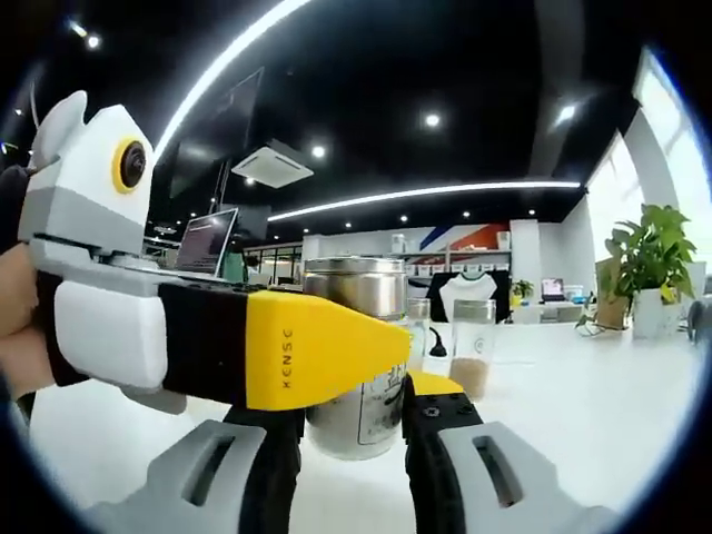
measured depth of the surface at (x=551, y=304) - 200.8 cm
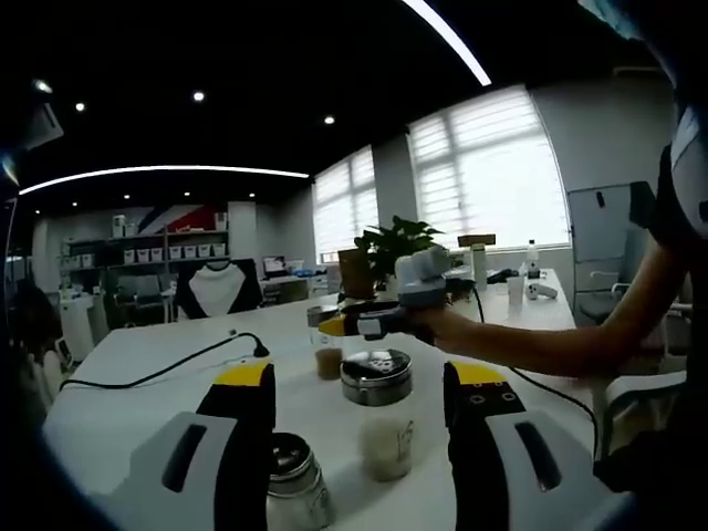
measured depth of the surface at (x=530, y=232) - 178.9 cm
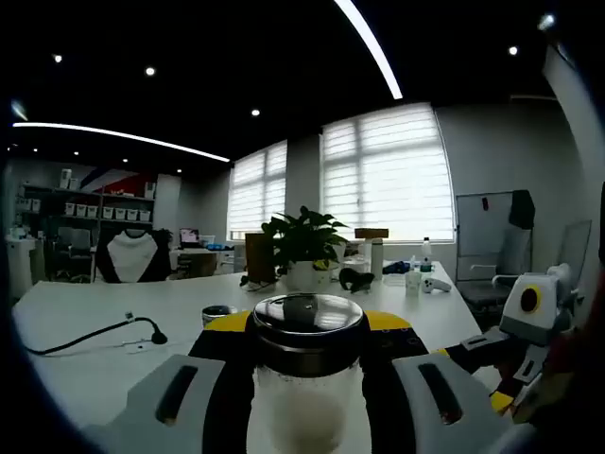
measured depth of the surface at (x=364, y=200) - 239.6 cm
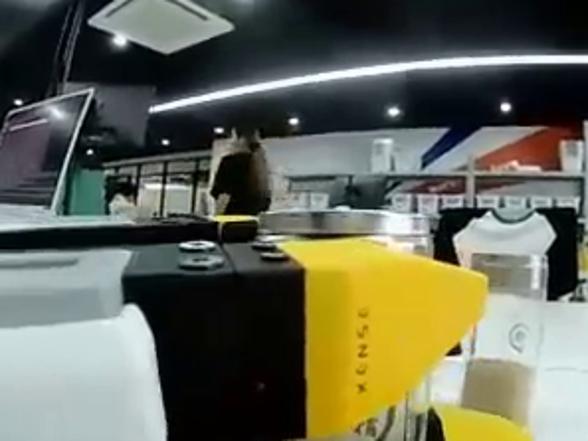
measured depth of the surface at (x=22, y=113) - 76.1 cm
